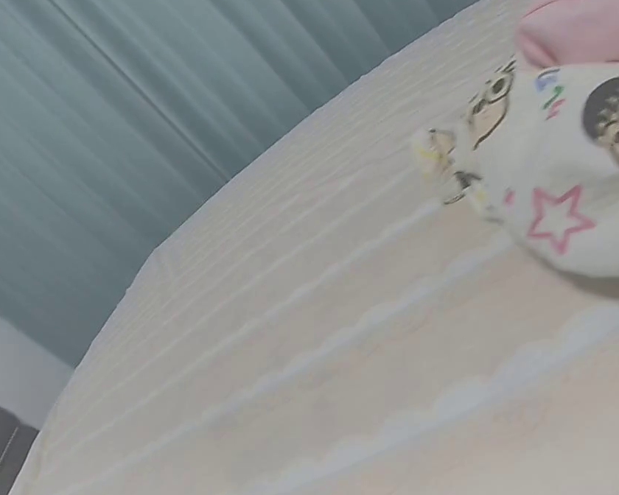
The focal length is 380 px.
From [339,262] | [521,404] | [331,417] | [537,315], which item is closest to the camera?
[521,404]

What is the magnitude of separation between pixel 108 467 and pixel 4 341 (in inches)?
87.74

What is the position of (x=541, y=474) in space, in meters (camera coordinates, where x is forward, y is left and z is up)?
(0.090, -0.072, -0.067)

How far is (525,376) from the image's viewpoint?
12.1 centimetres

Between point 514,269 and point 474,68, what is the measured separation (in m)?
0.38

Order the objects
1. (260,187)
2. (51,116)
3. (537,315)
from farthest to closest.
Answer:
(51,116), (260,187), (537,315)

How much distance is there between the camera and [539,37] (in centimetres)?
14.0

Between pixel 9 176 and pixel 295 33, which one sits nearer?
pixel 295 33

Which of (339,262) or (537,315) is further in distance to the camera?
(339,262)

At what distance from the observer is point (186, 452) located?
9.41 inches

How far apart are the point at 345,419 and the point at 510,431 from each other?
0.08m

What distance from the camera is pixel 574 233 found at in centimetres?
11.2

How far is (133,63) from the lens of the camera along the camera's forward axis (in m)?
1.37

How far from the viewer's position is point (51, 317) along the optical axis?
6.404ft

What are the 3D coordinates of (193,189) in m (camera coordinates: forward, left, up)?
(1.610, 0.485, 0.250)

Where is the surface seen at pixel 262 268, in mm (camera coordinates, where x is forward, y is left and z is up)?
(394, 48, -21)

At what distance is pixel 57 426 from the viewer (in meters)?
0.62

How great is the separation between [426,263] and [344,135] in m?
0.43

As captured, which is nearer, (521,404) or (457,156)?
(521,404)

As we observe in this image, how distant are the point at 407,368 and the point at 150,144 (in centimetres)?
159.5

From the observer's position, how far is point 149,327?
0.57 metres

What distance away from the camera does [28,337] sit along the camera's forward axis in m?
2.00

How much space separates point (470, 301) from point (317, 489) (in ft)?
0.36
